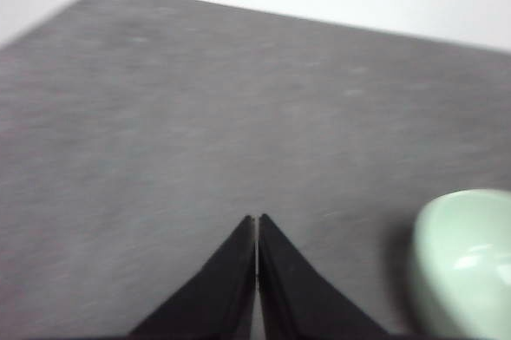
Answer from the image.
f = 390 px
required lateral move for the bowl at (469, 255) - right
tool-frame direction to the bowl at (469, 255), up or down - down
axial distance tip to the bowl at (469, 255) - 12.5 cm
